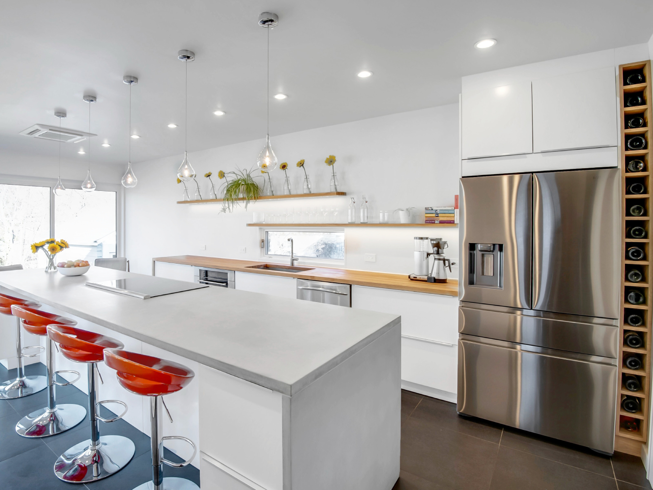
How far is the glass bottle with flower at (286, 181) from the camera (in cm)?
441.0
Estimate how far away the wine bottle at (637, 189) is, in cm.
217.0
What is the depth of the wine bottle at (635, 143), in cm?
216.6
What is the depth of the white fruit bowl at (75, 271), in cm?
307.4
